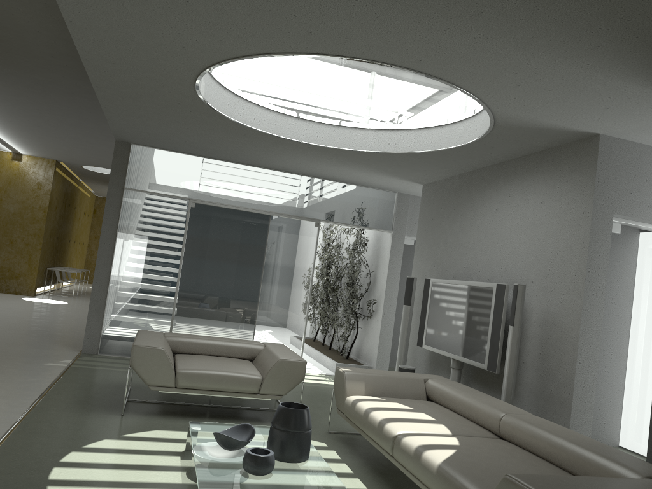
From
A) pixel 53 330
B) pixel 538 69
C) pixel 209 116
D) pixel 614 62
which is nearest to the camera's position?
pixel 614 62

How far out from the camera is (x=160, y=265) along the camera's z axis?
23.9ft

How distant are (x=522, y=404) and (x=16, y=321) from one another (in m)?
7.81

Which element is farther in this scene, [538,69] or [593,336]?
[593,336]

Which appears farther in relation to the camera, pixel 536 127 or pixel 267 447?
pixel 536 127

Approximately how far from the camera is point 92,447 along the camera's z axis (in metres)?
3.72

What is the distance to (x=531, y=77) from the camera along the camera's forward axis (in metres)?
3.49

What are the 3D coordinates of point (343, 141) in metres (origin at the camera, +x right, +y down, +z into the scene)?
(0.19, -1.09, 5.98)

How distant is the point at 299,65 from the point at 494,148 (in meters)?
1.97

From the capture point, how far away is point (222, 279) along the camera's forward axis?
293 inches

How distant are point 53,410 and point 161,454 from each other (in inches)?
49.0

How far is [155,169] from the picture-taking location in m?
7.29

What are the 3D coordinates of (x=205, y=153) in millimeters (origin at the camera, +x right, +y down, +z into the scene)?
(-1535, -1169, 7224)

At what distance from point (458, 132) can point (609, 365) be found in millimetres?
2396

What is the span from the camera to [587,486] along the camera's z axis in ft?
7.83

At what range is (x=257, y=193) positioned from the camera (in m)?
7.65

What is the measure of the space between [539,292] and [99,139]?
850 cm

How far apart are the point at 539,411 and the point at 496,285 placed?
111 centimetres

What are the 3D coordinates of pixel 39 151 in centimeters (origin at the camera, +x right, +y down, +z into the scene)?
(-638, -208, 1259)

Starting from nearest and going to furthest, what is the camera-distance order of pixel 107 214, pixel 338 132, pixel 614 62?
1. pixel 614 62
2. pixel 338 132
3. pixel 107 214

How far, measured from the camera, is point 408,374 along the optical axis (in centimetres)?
489

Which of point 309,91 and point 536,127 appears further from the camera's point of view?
point 309,91

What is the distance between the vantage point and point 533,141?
4.83m
